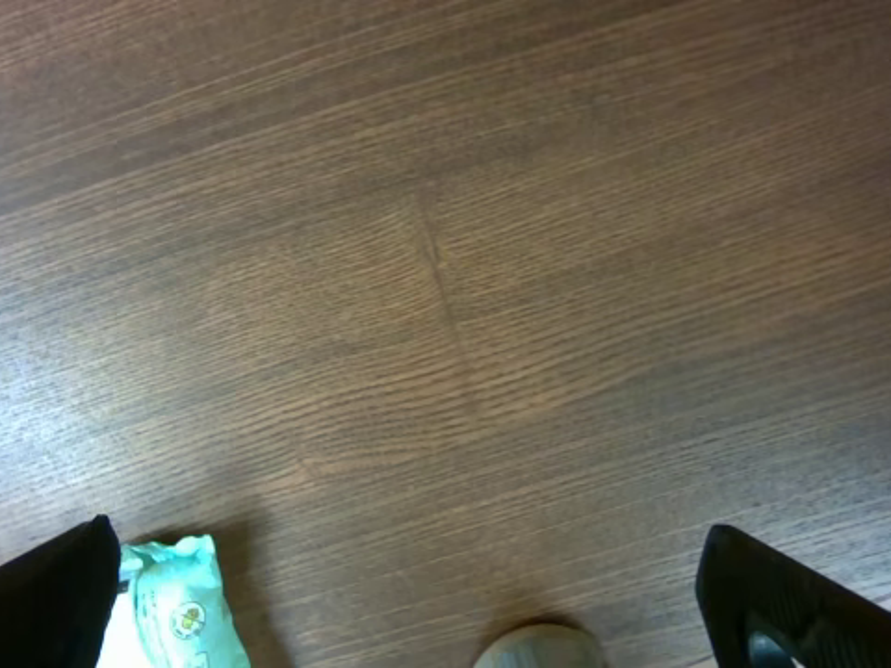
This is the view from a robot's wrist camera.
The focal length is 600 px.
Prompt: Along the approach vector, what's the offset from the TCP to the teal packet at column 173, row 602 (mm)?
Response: 83 mm.

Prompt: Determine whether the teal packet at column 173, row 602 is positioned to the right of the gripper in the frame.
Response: No.

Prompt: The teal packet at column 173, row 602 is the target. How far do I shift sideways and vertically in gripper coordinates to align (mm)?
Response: Left: 85 mm / down: 107 mm.

